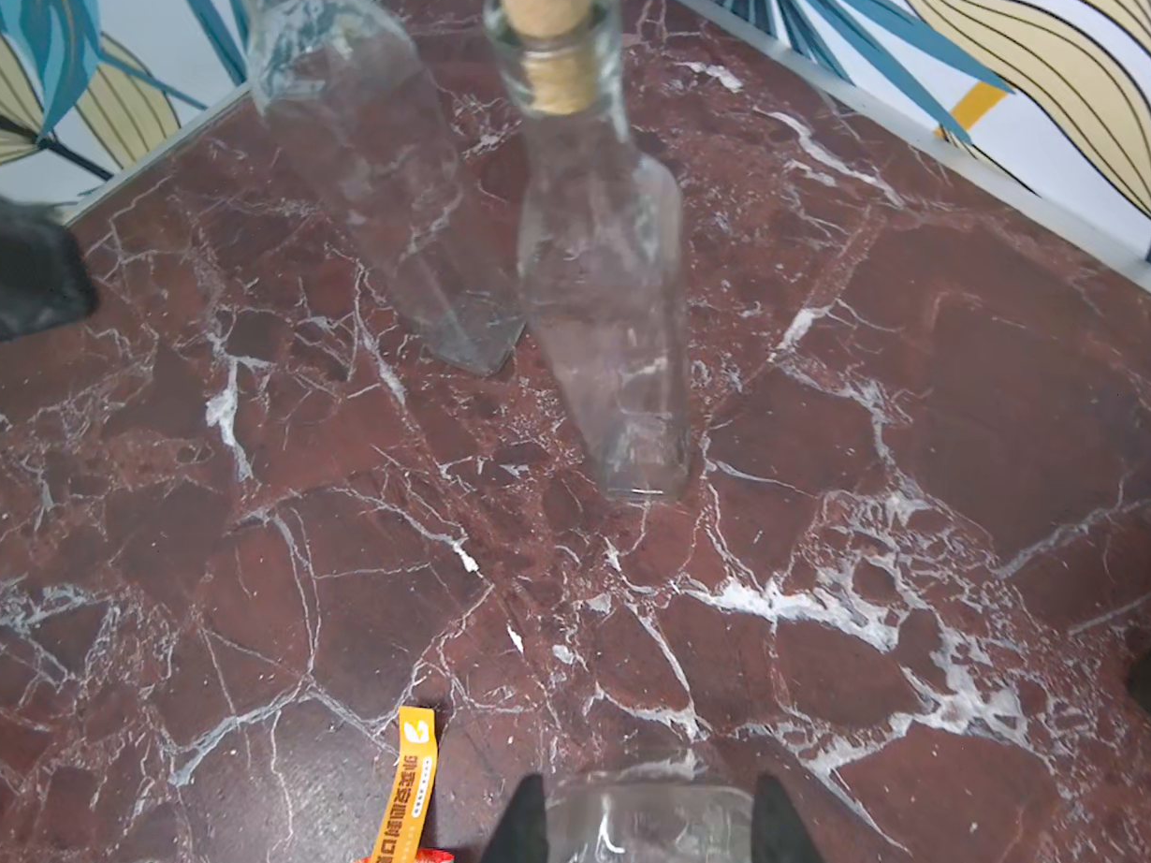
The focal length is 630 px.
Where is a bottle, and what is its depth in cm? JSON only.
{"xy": [339, 77], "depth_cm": 23.6}
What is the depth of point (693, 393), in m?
0.394
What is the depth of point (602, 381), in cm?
24.3
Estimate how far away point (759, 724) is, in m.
0.324
